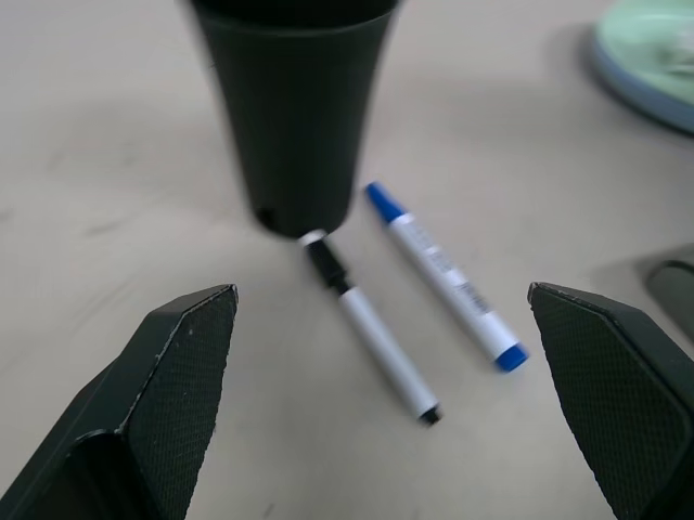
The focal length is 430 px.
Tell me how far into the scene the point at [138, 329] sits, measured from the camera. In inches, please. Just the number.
2.8
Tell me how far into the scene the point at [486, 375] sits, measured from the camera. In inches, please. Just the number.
6.8
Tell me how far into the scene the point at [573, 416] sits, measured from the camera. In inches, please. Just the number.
3.3
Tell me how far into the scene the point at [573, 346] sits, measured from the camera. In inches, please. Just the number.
3.3
